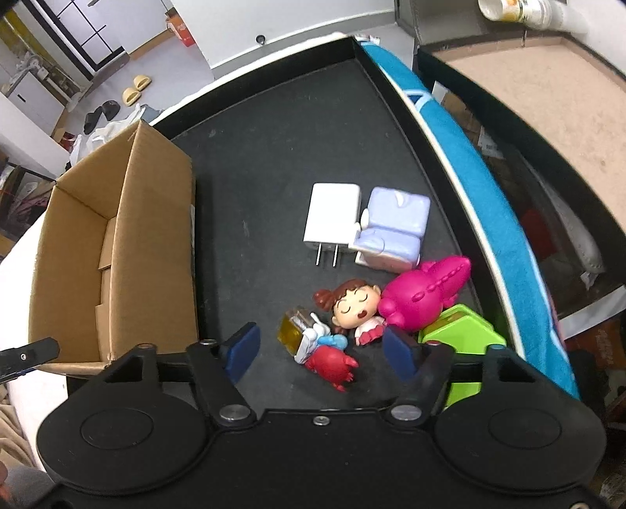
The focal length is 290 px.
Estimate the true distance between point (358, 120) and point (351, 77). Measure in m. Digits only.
0.072
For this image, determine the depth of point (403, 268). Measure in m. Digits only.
0.182
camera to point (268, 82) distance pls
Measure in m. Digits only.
0.293
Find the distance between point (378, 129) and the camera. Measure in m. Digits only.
0.248
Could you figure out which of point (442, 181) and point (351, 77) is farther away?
point (351, 77)
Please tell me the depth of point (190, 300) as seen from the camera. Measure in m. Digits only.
0.206
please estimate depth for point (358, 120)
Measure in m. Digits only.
0.256
